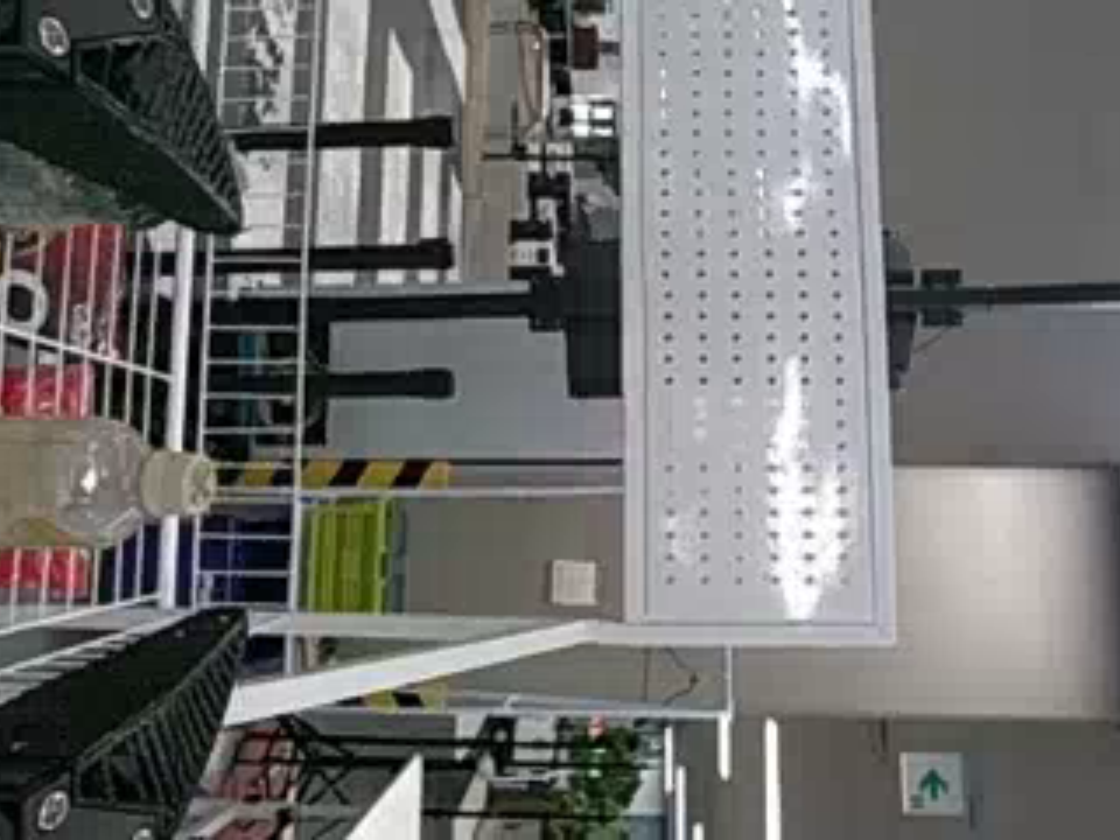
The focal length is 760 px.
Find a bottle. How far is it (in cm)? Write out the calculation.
Pixel: (36, 481)
Opposite edges: (63, 418), (63, 547)
Apparent size = 547 - 418 = 129 px
True size ~ 6.0 cm
Depth = focal length * true size / apparent size = 760 * 6.0 / 129 = 35.3 cm
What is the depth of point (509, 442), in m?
2.28
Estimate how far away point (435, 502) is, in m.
2.25
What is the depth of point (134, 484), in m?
0.35
